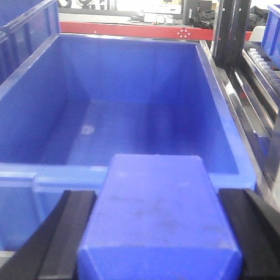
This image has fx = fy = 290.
**Question:** Depth ordering question: the empty blue bin at (134, 111) in front of the spot at (279, 203) relative to the camera? Return a boolean.
**Answer:** False

**Question:** What's the distance to the spot at (56, 251) from the camera position? Roughly is fine. Reply in plain English.
**Answer:** Estimated at 8 centimeters.

**Question:** Which of the two, the spot at (114, 128) or the spot at (38, 192), is further from the camera? Reply in plain English.
**Answer:** I'd go with the spot at (114, 128).

**Question:** which of the spot at (28, 48) and the spot at (186, 114) does the camera see from farther away
Reply in plain English.
**Answer:** The more distant is the spot at (28, 48).

**Question:** Depth to the spot at (201, 182), please. Roughly is fine. Reply in plain English.
**Answer:** Depth: 10 centimeters.

**Question:** So how far is the spot at (114, 128) from the empty blue bin at (134, 111)? Roughly is fine. Reply in plain English.
**Answer:** That's roughly 8 centimeters.

**Question:** What distance separates the spot at (186, 114) from the spot at (201, 182)? Roughly is fine. Reply in plain English.
**Answer:** Approximately 63 centimeters.

